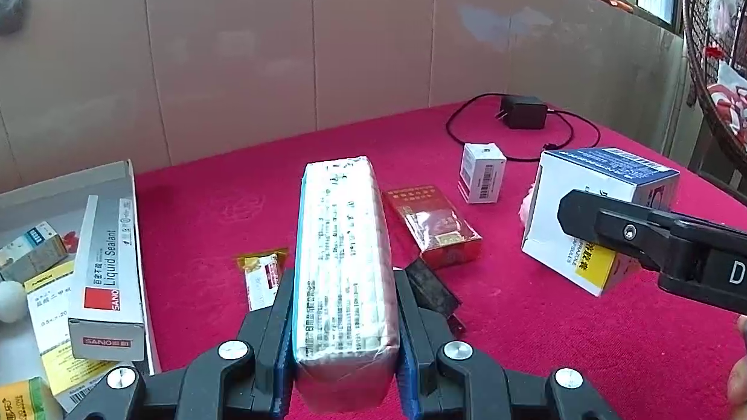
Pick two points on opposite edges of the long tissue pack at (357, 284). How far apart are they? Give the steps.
True span ≈ 2.6 cm
Edge pixels: (295, 290), (393, 281)
Span in pixels = √((393 − 295)² + (290 − 281)²) = 98 px
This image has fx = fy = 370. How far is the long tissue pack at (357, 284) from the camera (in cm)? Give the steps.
Distance = focal length × true span / span in pixels = 370 × 2.6 / 98 = 9.8 cm
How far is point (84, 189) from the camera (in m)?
0.32
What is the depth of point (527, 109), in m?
0.50
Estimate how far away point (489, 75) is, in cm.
62.5
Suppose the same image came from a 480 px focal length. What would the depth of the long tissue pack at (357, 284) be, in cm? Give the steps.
Distance = focal length × true span / span in pixels = 480 × 2.6 / 98 = 12.7 cm
